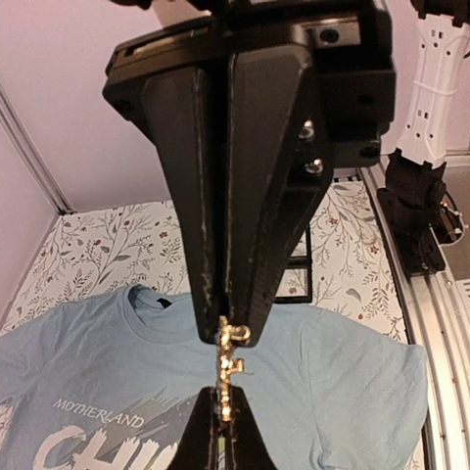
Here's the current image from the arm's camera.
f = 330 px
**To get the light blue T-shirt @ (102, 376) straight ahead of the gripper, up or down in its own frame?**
down

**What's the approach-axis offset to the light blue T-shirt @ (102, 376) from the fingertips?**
0.240 meters

